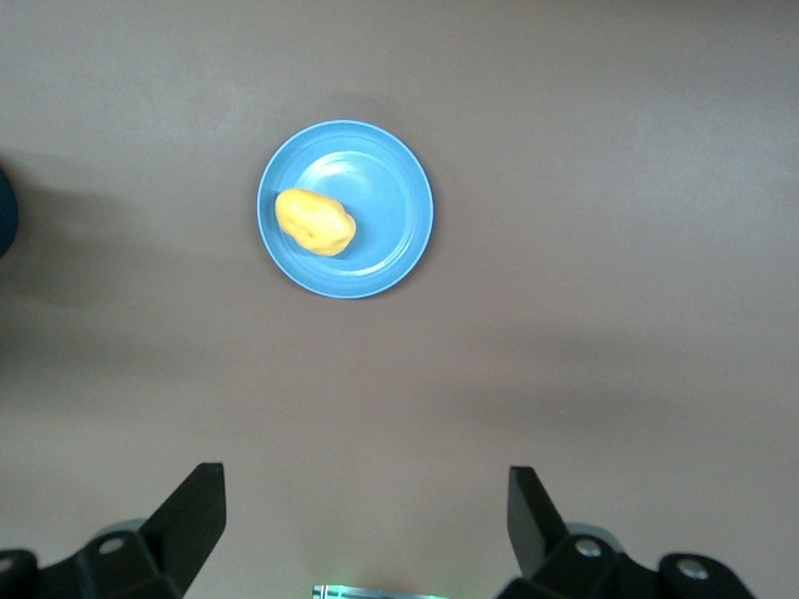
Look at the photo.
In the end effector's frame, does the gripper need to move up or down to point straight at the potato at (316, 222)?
Up.

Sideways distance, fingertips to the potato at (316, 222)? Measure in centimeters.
7.7 cm left.

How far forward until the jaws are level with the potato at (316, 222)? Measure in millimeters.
363 mm.

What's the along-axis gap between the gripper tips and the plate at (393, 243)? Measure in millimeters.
415 mm.

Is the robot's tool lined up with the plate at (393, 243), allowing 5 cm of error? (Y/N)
N.

